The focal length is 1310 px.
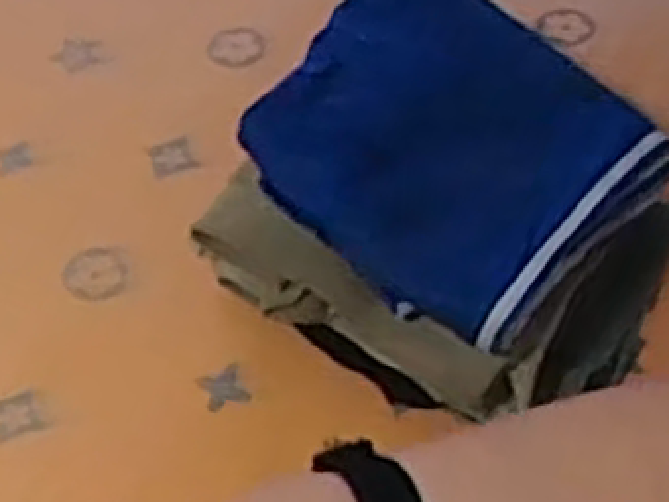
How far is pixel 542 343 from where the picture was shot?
95.8cm

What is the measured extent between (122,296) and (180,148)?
16.2 cm

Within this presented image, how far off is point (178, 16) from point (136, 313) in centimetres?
35.4

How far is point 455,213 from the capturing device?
38.06 inches

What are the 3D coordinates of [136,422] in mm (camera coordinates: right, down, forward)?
(-159, 137, 1053)

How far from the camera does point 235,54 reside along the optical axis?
4.146 feet

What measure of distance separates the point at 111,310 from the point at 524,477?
724mm

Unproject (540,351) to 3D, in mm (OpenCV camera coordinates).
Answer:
(150, 73, 955)

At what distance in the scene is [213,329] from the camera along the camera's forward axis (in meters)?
1.09

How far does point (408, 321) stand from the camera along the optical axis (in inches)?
37.44

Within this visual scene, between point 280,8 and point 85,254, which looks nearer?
point 85,254

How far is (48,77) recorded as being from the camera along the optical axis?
128.1 cm

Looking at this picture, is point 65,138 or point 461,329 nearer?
point 461,329

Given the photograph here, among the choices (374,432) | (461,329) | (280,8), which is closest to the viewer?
(461,329)

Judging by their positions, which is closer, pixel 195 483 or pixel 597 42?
pixel 195 483

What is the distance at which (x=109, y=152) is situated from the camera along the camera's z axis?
47.74 inches

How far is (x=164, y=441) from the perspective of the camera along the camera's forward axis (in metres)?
1.04

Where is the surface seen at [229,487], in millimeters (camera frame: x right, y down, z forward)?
(-81, 183, 1014)

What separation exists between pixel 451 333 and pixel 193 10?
1.747ft

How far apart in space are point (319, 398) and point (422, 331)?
14.1cm

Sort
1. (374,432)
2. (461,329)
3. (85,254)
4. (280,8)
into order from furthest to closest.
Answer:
(280,8) → (85,254) → (374,432) → (461,329)

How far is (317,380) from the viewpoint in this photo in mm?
1055

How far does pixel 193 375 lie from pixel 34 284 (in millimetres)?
172
